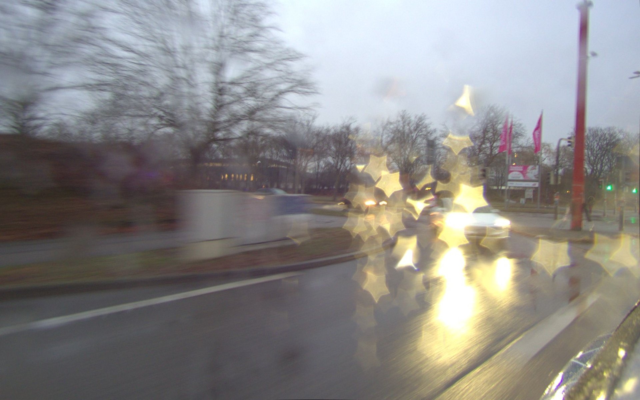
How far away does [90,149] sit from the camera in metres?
14.0

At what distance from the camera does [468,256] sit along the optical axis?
35.2 ft

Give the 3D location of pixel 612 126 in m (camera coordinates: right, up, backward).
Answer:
(52.57, 11.94, -58.57)

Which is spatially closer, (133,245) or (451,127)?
(133,245)

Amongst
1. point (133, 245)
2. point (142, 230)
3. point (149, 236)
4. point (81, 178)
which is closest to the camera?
point (133, 245)

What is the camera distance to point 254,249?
7.57 m

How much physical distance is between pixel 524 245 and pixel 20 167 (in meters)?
15.7

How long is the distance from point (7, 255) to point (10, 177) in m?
4.38

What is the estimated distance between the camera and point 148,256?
6914 mm

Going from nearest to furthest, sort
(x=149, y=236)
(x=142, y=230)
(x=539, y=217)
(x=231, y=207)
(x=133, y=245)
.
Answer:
(x=231, y=207) → (x=133, y=245) → (x=149, y=236) → (x=142, y=230) → (x=539, y=217)

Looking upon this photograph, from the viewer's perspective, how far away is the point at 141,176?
12283mm

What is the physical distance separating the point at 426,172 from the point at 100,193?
2596 inches

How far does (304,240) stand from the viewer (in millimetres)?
8892

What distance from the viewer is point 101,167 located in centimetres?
1232

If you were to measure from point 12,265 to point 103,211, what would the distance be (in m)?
4.59

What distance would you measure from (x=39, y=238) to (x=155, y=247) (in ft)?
10.5

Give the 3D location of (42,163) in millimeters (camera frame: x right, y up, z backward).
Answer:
(-9337, 1079, -11290)

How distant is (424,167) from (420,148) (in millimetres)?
6373

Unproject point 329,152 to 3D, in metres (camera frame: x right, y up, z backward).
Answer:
(1.84, 5.59, -43.98)

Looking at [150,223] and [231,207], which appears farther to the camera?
[150,223]

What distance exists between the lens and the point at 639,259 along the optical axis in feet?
26.3

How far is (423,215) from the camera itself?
70.7 ft

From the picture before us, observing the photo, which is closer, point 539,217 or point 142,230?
point 142,230
